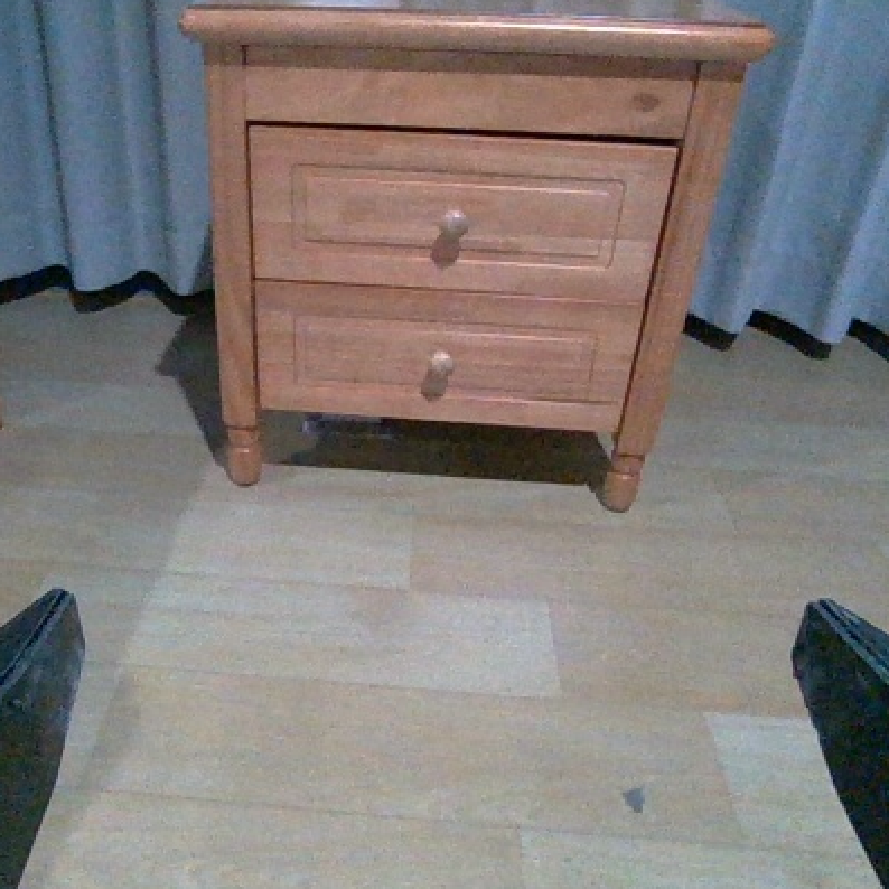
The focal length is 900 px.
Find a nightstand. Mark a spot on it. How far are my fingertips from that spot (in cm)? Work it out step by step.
Where the fingertips would meet: at (433, 631), depth ≈ 10.2 cm
Nightstand: at (469, 166), depth ≈ 80.2 cm
Ahead = object depth - fingertip depth = 80.2 - 10.2 = 70.0 cm
Right of the fingertips ≈ 9.3 cm
Down from the fingertips ≈ -26.9 cm
Straight-line distance = √(ahead² + right² + down²) = √(70.0² + 9.3² + (-26.9)²) = 75.6 cm
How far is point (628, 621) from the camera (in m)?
0.829
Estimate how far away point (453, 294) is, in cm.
86.6
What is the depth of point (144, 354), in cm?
126.9
